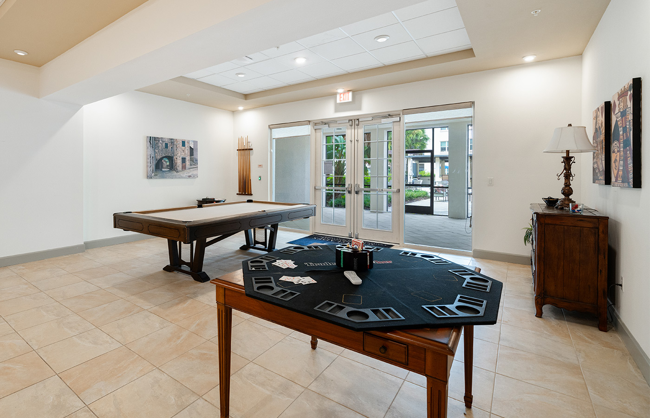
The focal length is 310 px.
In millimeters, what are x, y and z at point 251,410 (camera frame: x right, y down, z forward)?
(-380, 1046, 1634)

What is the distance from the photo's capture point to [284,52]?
4.31m

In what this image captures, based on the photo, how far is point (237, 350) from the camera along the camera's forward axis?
2227 mm

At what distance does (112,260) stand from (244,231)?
6.25 feet

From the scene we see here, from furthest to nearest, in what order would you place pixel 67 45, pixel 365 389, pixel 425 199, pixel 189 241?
pixel 425 199, pixel 67 45, pixel 189 241, pixel 365 389

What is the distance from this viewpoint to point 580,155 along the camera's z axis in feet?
13.1

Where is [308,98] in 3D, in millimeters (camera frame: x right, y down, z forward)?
(-338, -2200, 6270)

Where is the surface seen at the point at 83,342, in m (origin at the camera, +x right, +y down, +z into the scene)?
(-1.78, 0.98, 2.31)

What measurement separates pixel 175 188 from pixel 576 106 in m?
6.75

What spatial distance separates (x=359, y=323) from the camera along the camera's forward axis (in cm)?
102

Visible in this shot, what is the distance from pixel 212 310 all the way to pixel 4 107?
4.23 metres

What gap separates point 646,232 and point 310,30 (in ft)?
9.12

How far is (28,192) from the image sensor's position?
4.47 m

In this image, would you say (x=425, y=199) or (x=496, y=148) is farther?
(x=425, y=199)

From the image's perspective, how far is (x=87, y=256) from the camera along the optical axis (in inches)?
189

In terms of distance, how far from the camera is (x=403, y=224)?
5.42 metres

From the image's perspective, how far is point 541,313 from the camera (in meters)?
2.74

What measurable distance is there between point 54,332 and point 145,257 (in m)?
2.39

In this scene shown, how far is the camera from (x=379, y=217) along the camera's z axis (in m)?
5.70

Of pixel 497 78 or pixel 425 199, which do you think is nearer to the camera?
pixel 497 78

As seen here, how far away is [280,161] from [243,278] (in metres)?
5.65

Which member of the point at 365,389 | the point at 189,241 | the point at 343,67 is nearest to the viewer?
the point at 365,389
